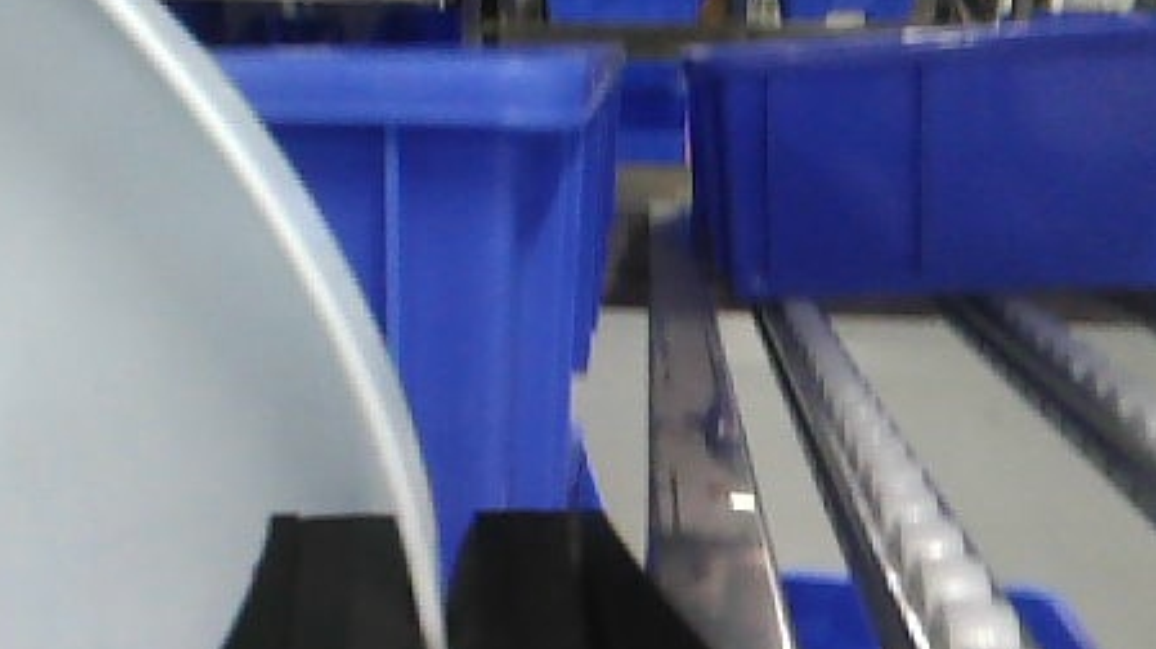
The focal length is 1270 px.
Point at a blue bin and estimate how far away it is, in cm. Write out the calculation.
Position in the image: (1064, 153)
Endpoints: (968, 29), (975, 289)
Size in the image = sqrt((975 - 968)^2 + (289 - 29)^2) = 260 px
Physical size ≈ 17.7 cm
Depth = focal length * physical size / size in the image = 1270 * 17.7 / 260 = 86.5 cm
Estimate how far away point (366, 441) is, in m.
0.124
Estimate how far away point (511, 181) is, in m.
0.288
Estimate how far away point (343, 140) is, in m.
0.287
